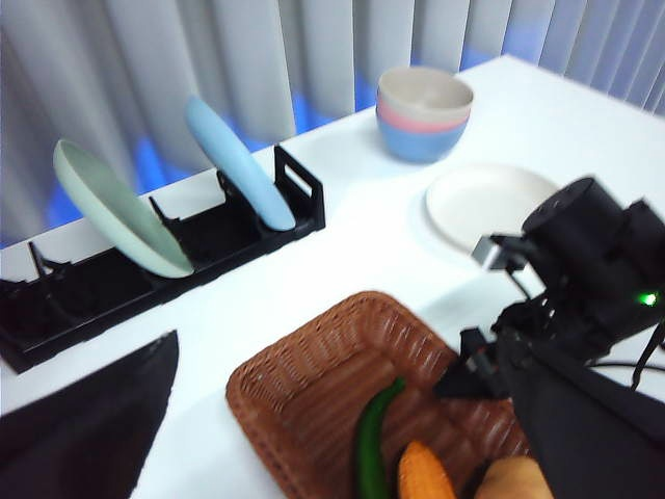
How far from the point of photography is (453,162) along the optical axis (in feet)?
2.60

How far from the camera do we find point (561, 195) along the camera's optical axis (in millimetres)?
370

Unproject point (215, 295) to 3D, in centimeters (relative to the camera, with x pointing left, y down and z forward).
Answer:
(15.6, 5.7, 58.9)

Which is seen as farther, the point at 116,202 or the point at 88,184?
the point at 116,202

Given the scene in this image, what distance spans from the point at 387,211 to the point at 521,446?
378 mm

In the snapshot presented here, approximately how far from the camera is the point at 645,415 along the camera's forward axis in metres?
0.08

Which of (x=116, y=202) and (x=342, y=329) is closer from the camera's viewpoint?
(x=342, y=329)

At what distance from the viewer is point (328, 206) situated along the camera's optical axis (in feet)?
2.33

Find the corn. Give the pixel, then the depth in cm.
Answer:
(426, 472), 38.4 cm

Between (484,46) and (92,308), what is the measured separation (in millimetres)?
936

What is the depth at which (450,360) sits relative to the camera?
45.7cm

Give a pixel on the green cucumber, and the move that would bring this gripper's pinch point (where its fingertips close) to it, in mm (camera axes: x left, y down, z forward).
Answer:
(373, 443), offset (-29, 143, 285)

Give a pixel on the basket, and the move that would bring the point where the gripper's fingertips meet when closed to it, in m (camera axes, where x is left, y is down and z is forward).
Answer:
(301, 394), offset (0.039, 0.119, 0.345)

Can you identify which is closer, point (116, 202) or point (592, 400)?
point (592, 400)

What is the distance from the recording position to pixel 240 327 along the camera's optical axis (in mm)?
553

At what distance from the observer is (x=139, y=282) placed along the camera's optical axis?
1.905ft

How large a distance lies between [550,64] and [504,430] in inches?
39.69

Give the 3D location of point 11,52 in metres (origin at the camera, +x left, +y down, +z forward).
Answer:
(0.385, -0.232, 0.551)

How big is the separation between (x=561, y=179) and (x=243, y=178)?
1.698ft

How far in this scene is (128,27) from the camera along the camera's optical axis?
2.005 ft

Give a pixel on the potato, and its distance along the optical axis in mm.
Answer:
(514,480), 354 mm
